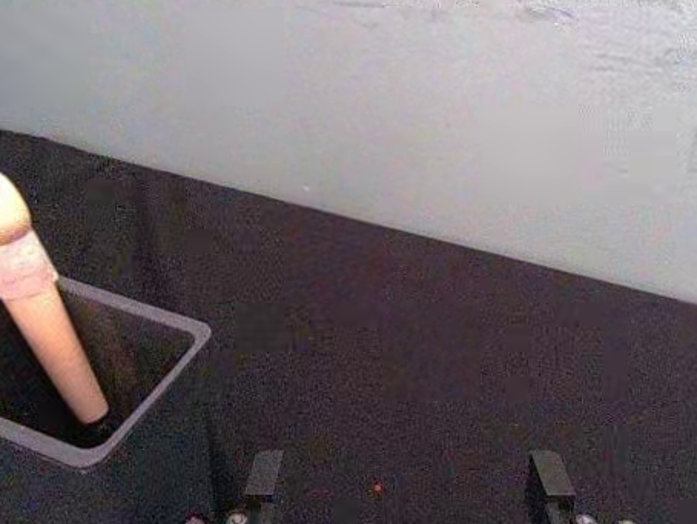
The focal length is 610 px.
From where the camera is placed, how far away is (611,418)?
311mm

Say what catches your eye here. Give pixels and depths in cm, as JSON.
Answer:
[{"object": "holder", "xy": [43, 500], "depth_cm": 15.2}]

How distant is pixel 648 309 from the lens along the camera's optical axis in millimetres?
388

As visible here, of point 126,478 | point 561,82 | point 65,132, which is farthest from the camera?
point 65,132

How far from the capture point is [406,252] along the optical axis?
426 mm

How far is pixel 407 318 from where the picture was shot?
0.37 metres

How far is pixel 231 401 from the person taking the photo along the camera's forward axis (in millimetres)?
310

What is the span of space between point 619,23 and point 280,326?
0.26 meters

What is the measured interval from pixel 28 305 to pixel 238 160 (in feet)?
1.07

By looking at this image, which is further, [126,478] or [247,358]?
[247,358]

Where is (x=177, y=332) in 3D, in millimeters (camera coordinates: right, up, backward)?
(-46, -19, -166)

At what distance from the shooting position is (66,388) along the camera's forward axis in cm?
19.4

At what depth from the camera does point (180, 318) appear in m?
0.17

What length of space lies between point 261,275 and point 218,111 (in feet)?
0.49

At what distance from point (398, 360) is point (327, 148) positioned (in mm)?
183

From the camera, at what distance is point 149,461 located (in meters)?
0.15

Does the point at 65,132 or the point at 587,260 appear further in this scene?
the point at 65,132

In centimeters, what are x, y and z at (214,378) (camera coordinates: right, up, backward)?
(-7.1, -6.2, -32.2)
